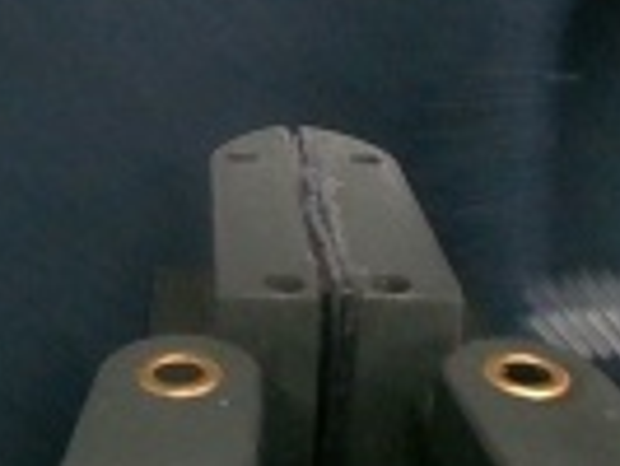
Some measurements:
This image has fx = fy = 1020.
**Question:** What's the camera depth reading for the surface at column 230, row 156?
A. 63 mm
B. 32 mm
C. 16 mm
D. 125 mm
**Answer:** D

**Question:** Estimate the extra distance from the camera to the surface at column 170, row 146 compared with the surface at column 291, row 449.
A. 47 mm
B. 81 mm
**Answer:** B

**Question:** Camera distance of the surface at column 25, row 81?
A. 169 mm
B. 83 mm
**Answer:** A

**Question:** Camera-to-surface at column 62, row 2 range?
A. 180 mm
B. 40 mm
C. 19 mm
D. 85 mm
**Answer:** A

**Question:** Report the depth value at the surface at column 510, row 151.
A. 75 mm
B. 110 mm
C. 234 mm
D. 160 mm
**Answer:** D

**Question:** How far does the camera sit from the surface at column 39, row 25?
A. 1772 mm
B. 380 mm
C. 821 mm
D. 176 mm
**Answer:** D

